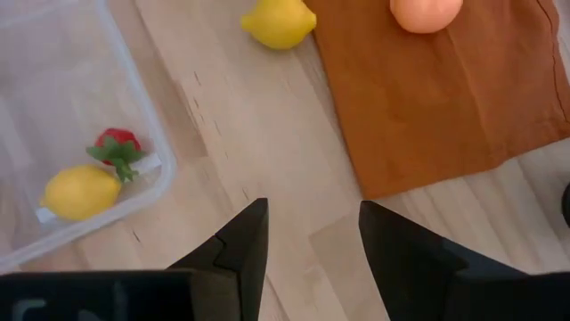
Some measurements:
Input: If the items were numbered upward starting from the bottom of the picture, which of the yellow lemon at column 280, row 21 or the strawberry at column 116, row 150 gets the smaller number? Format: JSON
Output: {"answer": "the strawberry"}
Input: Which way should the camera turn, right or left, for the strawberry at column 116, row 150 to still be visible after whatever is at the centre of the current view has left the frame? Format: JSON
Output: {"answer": "left"}
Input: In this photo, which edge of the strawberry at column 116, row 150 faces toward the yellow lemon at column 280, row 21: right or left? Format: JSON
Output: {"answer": "right"}
